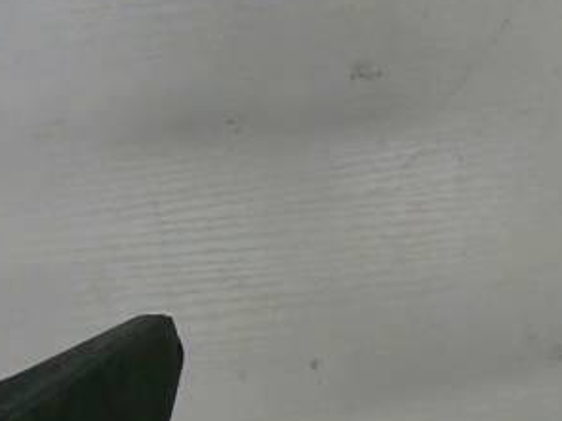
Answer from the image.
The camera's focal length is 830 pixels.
Give an estimate of the distance between pixel column 82, row 273 and pixel column 250, row 294. (in meters) Number only.
=> 0.051
Give an estimate of the distance between pixel column 319, row 42 and pixel column 18, row 359. (in meters) Number only.
=> 0.136
Give an estimate of the distance between pixel column 340, row 246 and pixel column 239, row 366. (in meters) Number only.
=> 0.053
is pixel column 319, row 42 further away than 0.4 m from cam
Write 1 for yes and 0 for no.
=> 0
